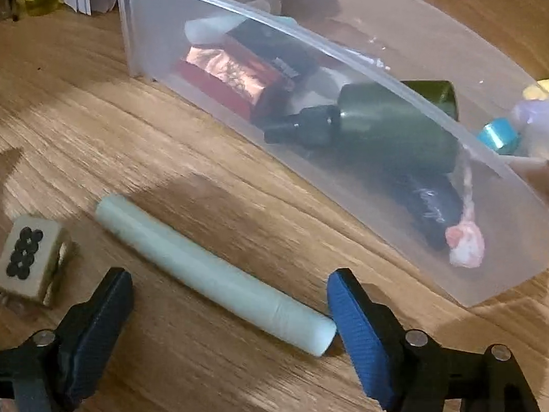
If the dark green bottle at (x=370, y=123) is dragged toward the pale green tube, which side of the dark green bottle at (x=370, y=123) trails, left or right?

right

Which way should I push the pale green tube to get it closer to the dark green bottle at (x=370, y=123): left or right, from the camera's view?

right

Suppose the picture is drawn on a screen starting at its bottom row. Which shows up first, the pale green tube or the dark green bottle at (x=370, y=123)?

the pale green tube

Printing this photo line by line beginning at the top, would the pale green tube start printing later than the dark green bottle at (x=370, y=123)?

yes

